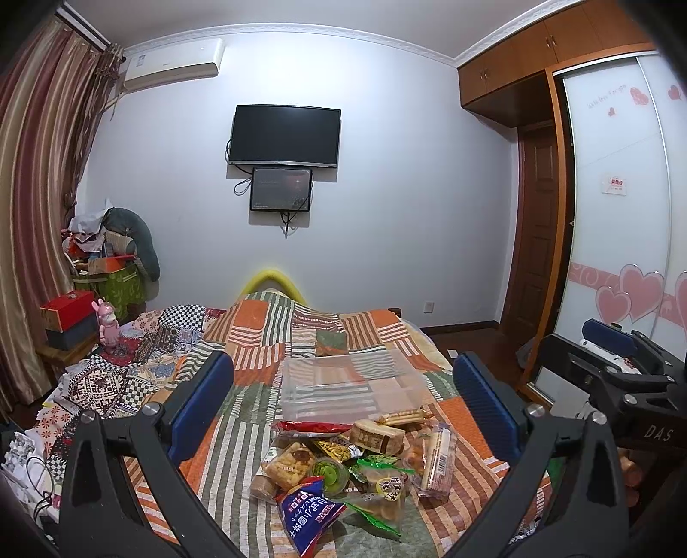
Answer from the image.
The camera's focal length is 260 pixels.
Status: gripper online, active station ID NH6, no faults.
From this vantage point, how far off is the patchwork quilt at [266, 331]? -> Roughly 0.88 m from the viewpoint.
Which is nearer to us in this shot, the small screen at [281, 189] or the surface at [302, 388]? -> The surface at [302, 388] is nearer.
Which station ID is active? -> NH6
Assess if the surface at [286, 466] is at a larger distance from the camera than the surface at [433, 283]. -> no
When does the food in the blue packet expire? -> Can't tell from the photo.
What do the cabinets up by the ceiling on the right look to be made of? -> Brown wood, or wood-look panels.
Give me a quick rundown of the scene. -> A bedroom with a patchwork-covered bed, where a pile of packaged snacks sits in front of a clear plastic container. Two dark screens and an air conditioner are mounted on the white wall behind. Curtains hang on the left, a sliding-door wardrobe is on the right, and black robot or gripper parts show at the sides.
